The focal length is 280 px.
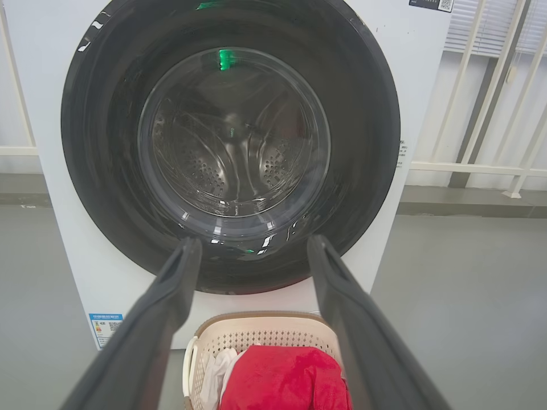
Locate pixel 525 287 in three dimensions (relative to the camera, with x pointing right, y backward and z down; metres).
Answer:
(0.917, -1.013, 0.301)

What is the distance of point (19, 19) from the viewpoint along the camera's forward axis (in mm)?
339

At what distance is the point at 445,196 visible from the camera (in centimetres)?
163.2

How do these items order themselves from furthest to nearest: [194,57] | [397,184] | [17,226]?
[17,226] > [397,184] > [194,57]

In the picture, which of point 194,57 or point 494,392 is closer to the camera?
point 194,57

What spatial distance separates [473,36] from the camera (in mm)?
1341

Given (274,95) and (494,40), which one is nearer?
(274,95)

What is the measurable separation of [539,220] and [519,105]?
2.147 feet

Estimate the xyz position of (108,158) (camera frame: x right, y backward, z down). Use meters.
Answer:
(-0.250, -0.406, -0.071)

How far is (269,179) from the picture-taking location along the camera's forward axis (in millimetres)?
517

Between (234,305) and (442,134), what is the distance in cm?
148.7

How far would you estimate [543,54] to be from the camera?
147.5 cm

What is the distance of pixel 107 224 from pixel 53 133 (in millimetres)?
160

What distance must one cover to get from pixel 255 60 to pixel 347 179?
0.230 metres

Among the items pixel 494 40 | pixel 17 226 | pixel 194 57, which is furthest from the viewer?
pixel 494 40

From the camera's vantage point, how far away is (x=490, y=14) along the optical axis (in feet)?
4.501

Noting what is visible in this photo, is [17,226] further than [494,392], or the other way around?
[17,226]

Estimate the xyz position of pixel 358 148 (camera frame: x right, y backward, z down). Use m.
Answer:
(0.130, -0.440, -0.086)

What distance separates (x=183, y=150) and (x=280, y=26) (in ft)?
0.795

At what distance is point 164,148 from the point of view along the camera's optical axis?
1.534 ft

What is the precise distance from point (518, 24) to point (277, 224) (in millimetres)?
1745

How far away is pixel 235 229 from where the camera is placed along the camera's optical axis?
53.4 centimetres

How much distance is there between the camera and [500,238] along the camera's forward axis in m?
1.358
